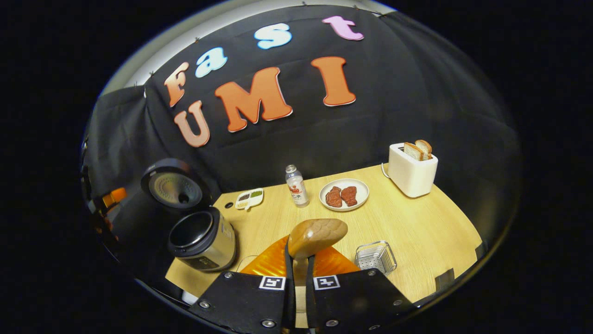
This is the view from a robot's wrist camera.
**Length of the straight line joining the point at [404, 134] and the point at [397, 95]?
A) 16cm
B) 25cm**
B

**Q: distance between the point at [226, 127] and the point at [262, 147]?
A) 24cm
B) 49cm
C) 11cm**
A

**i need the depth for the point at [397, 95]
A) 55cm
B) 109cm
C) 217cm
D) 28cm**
A

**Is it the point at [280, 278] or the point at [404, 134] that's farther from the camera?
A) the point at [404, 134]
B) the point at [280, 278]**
A

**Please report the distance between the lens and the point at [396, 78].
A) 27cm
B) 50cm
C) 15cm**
B

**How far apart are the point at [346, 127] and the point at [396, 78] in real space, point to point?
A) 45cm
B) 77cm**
A

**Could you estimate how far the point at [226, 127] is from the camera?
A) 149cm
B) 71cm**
B

